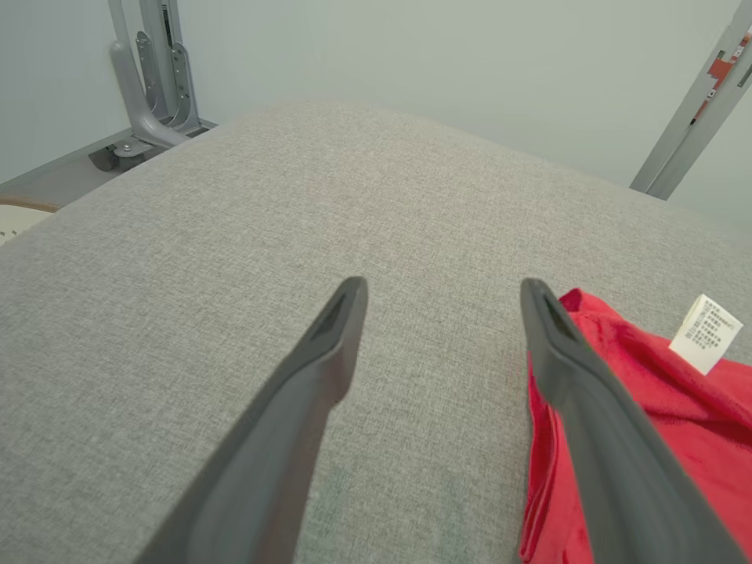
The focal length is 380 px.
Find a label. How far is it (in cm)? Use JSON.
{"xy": [709, 330], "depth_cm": 17.8}
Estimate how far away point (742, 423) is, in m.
0.181
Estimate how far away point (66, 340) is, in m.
0.172
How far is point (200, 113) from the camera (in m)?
0.889
